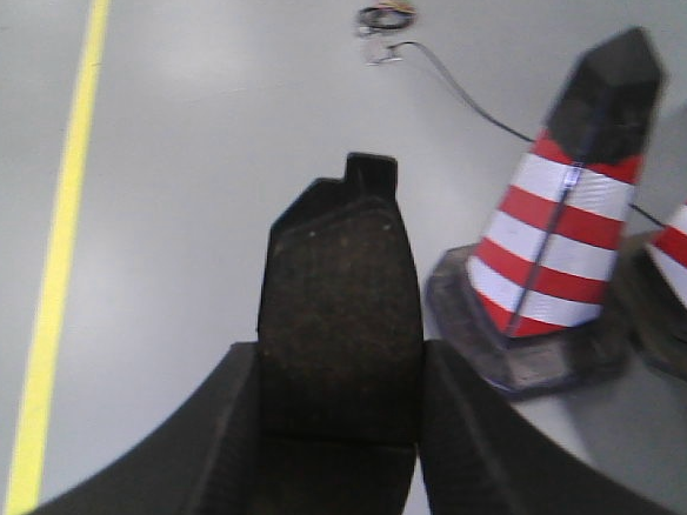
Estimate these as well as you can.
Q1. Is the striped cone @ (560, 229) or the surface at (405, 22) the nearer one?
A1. Going with the striped cone @ (560, 229).

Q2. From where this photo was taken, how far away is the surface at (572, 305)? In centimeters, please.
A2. Maybe 109.2cm.

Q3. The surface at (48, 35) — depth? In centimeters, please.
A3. Somewhere near 206.3cm.

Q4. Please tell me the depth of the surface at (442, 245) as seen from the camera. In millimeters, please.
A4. Approximately 1401mm.

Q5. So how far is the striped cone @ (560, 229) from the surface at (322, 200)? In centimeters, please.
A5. Around 87.9cm.

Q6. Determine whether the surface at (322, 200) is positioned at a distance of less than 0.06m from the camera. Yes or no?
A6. no

